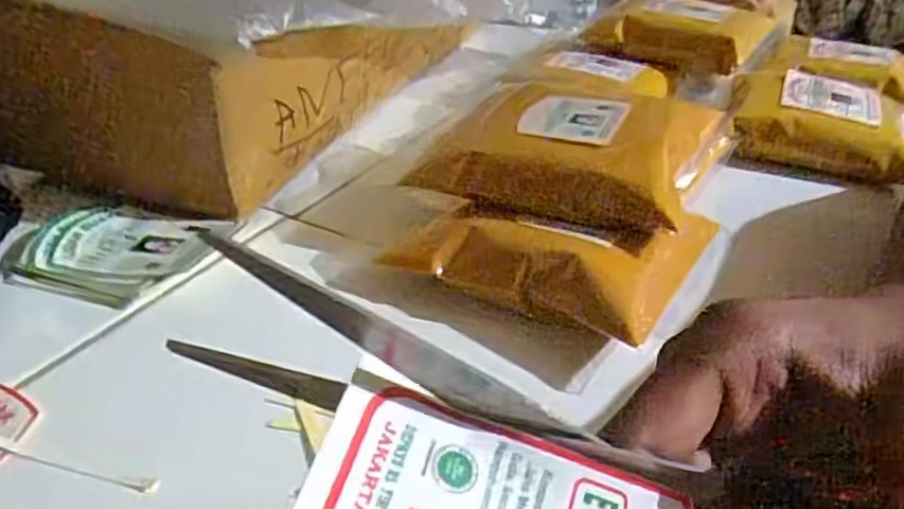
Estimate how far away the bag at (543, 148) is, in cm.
34.4
